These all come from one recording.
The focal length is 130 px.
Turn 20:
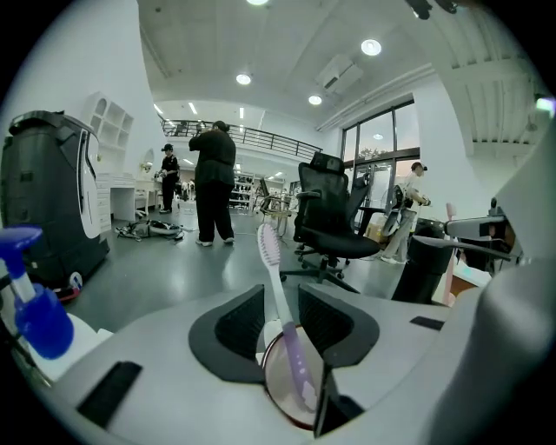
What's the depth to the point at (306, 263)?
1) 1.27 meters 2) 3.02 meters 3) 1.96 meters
1
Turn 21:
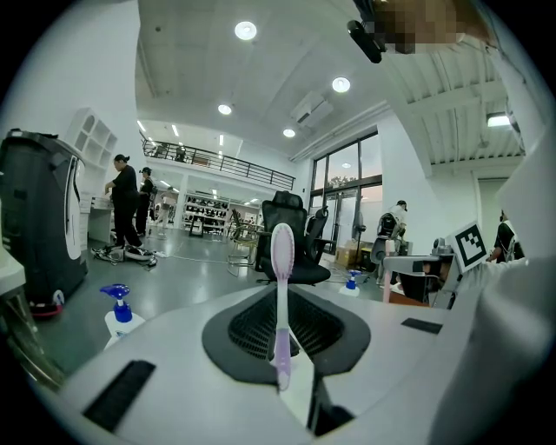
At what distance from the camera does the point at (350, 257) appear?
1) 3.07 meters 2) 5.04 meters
1
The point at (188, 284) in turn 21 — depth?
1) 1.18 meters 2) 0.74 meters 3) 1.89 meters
1
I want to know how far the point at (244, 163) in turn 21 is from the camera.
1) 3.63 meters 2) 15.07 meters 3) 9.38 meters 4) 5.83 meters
4
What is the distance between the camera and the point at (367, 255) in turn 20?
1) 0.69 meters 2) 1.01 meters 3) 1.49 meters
1
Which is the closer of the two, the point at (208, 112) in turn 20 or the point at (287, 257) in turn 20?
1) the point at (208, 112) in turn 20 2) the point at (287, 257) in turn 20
2
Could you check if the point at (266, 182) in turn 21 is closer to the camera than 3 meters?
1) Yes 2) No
2
